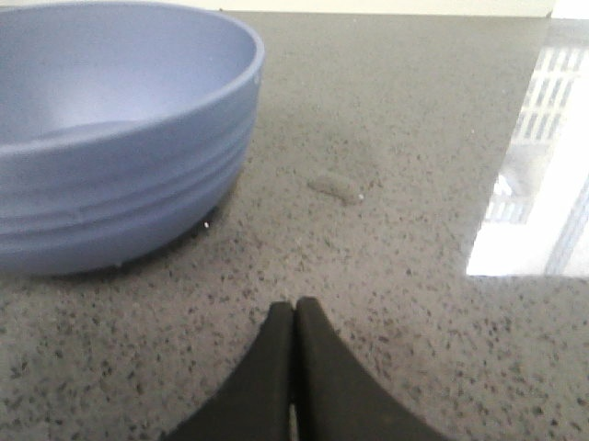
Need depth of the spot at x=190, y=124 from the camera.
The camera is 12.6 centimetres from the spot at x=190, y=124.

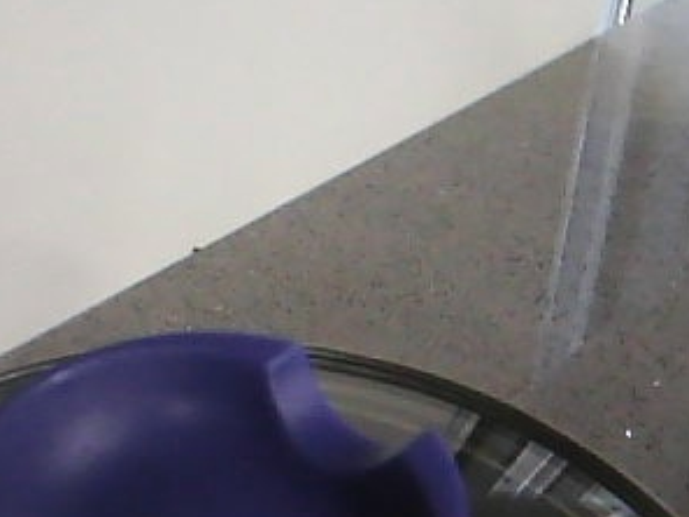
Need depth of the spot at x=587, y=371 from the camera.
The camera is 46.0 centimetres from the spot at x=587, y=371.

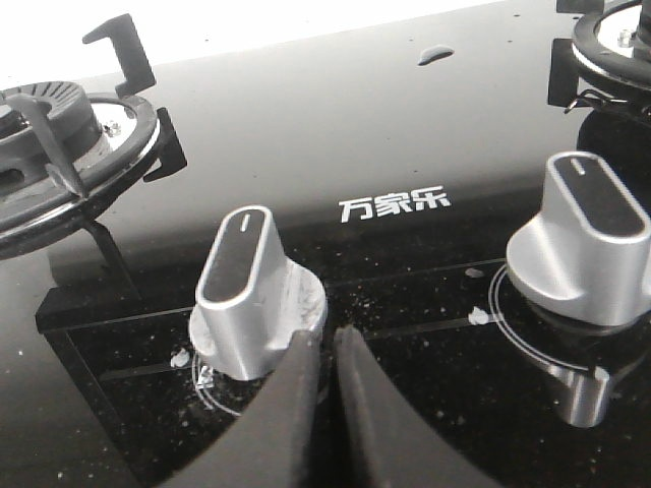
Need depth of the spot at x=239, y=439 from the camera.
The camera is 6.5 centimetres from the spot at x=239, y=439.

